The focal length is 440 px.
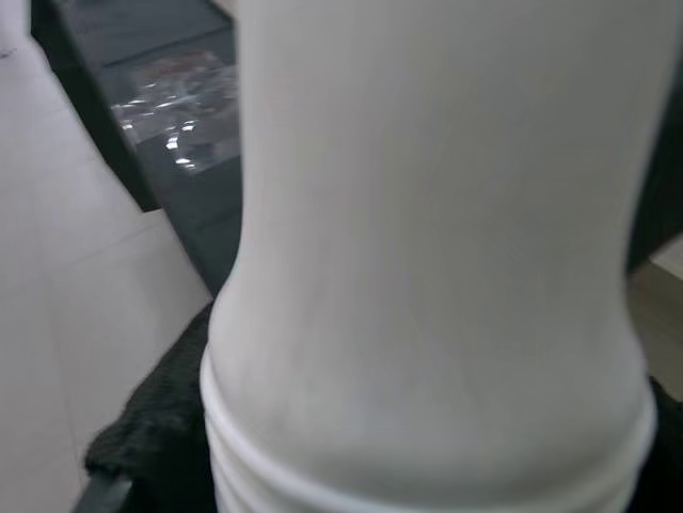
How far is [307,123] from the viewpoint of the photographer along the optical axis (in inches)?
2.66

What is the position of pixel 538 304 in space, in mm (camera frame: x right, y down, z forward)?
(23, 5, 53)

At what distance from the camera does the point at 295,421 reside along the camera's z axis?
62 millimetres

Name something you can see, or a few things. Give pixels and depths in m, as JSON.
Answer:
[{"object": "leg", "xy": [427, 268], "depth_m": 0.053}]

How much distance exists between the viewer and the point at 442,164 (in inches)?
2.08

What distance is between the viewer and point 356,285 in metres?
0.06

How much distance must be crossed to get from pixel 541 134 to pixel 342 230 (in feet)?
0.10

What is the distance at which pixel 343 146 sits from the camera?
0.214 ft

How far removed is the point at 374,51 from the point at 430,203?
21 mm

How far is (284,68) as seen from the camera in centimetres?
6.8

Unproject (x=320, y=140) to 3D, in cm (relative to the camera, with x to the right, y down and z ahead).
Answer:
(-0.4, -1.8, 6.7)

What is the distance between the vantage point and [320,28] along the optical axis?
2.42 inches

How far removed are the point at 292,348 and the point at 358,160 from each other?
2.9 centimetres

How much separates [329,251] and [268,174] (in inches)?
0.70

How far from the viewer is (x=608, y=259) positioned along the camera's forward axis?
0.219 ft
